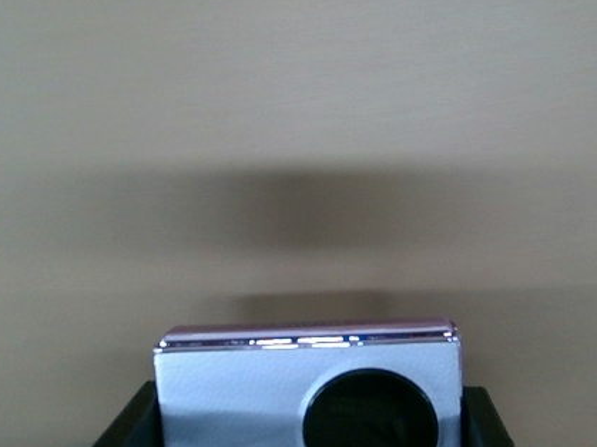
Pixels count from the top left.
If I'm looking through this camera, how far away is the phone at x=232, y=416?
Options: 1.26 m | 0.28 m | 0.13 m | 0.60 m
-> 0.13 m
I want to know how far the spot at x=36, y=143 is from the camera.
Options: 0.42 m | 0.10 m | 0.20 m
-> 0.20 m
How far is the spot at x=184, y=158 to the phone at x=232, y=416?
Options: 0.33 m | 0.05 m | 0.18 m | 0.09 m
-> 0.09 m
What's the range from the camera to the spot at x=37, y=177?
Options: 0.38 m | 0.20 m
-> 0.20 m
